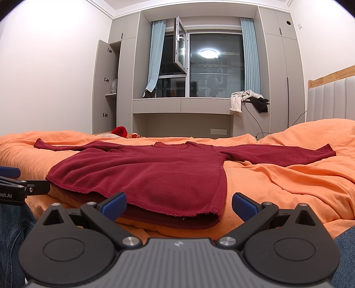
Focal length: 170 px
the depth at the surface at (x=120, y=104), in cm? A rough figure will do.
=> around 220 cm
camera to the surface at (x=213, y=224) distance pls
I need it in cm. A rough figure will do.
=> around 21 cm
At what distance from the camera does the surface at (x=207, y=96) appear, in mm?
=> around 2722 mm
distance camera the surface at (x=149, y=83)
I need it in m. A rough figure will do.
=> around 2.32 m
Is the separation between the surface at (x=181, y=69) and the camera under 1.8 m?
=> nope
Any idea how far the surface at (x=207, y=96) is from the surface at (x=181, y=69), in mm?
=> around 692 mm
